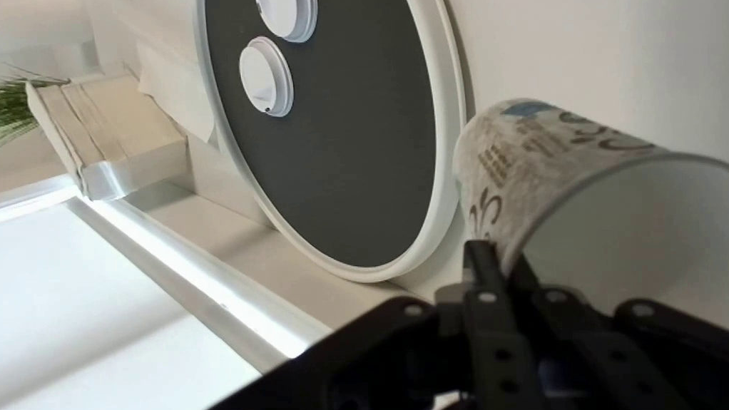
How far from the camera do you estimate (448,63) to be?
1.368ft

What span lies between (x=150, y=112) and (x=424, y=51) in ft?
2.652

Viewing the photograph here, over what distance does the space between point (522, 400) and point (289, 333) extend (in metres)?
0.611

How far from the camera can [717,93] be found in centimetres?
29.5

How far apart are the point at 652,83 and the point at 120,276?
943mm

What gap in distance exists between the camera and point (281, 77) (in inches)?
24.20

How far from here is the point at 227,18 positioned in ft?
2.227

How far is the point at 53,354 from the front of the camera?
0.797 metres

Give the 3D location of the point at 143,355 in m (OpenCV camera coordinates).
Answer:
(-0.317, 0.217, 0.766)

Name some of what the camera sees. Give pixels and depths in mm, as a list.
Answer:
- patterned paper cup [541, 160]: 160 mm

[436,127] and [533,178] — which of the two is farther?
[436,127]

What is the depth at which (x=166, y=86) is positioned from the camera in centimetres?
99.0

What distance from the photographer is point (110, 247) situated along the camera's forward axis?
112.0 centimetres

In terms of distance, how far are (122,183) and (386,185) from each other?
664mm

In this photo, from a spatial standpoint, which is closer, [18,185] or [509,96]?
[509,96]

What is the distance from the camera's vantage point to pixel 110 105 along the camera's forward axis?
1.081 m

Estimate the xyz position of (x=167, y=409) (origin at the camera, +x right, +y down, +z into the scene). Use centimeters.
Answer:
(-24.4, 25.5, 65.8)

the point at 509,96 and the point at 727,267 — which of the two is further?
the point at 509,96
